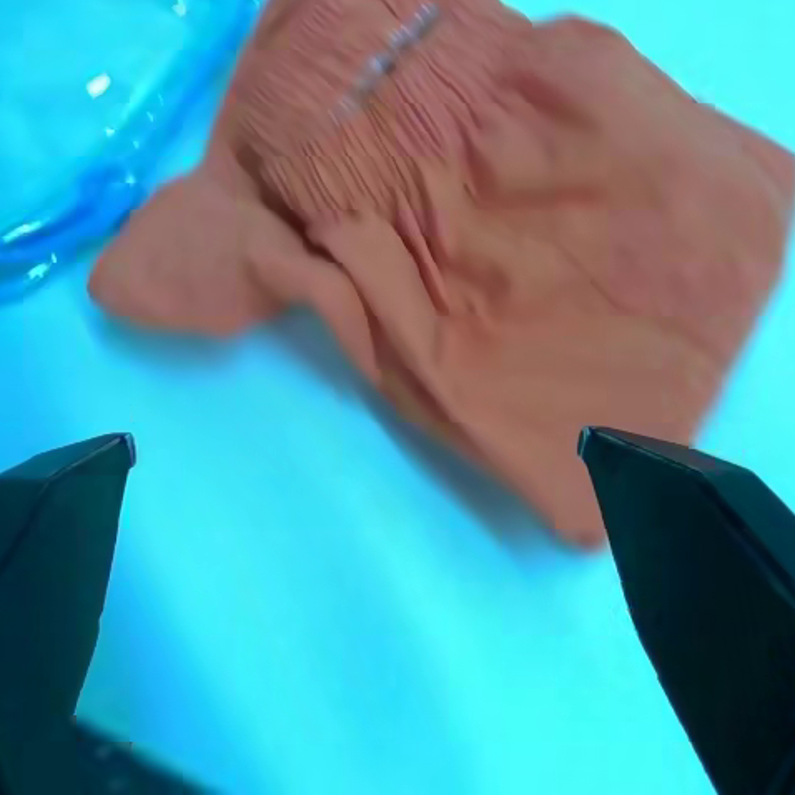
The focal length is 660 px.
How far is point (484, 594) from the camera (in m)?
0.20
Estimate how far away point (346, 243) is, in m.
0.20
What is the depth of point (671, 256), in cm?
20.8
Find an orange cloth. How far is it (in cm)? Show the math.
Location: (536, 238)
Edges: (224, 103), (732, 356)
Size in the image = sqrt((732 - 224)^2 + (356 - 103)^2) = 568 px
Actual size ≈ 18.8 cm
Distance = focal length * actual size / size in the image = 660 * 18.8 / 568 = 21.8 cm
